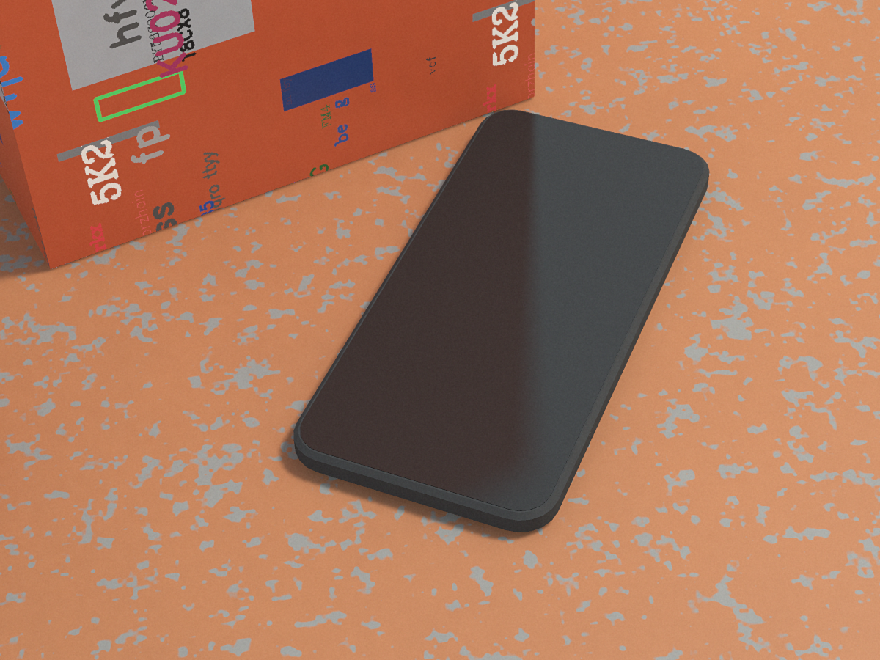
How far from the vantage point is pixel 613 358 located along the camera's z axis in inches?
19.87

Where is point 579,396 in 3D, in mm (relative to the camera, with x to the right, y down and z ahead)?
(39, 18, 495)

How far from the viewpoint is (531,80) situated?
594 mm

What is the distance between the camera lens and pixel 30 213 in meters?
0.544

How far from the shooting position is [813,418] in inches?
19.60

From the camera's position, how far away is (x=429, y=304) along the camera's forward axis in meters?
0.522

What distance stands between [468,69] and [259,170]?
76 millimetres

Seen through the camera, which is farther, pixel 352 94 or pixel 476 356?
pixel 352 94

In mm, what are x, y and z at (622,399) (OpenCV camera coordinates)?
(52, 20, 505)

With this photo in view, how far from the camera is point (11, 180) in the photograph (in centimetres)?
55.8

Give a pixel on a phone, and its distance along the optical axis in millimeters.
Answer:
(506,321), 516 millimeters

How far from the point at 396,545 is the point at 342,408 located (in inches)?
1.77

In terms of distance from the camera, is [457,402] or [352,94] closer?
[457,402]

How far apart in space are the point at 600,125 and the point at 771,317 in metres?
0.101

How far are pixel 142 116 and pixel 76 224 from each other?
0.135 ft

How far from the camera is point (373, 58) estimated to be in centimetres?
55.5

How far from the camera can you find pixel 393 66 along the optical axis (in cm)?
56.1

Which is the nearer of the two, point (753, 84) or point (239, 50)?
point (239, 50)
